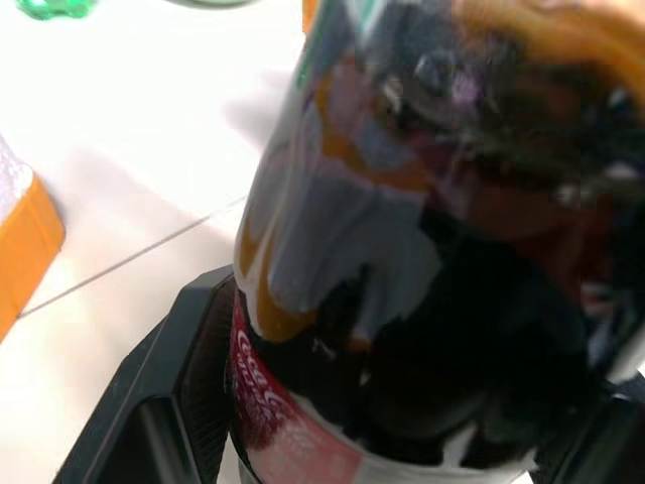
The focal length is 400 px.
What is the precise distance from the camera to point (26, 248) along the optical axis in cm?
16.2

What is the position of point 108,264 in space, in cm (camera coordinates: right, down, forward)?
(-9.8, 1.0, 18.3)

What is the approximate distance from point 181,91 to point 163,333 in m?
0.259

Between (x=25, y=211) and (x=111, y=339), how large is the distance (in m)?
0.063

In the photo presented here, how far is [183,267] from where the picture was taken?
18.6 centimetres

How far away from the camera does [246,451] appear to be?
0.221ft

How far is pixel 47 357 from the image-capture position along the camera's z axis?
151 millimetres

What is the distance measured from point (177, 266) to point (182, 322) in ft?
0.421

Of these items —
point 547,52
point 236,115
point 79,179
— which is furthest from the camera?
point 236,115

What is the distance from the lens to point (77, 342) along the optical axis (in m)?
0.157

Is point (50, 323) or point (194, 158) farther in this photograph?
point (194, 158)

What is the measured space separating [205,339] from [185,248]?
0.455 feet

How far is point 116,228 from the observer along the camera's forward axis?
0.646ft

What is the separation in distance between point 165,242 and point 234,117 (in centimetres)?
11.4

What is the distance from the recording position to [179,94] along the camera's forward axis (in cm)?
27.8

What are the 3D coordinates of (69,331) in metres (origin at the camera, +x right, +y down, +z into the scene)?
(-0.102, 0.035, 0.159)

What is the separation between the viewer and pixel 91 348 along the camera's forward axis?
0.156 m

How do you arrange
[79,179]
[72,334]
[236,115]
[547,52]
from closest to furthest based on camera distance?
[547,52] → [72,334] → [79,179] → [236,115]

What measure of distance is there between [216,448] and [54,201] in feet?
0.618

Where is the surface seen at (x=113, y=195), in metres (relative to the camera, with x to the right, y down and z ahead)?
(-0.111, -0.026, 0.210)

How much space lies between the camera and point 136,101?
267mm

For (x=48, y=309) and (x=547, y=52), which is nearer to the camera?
(x=547, y=52)

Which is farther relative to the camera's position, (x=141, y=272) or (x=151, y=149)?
(x=151, y=149)
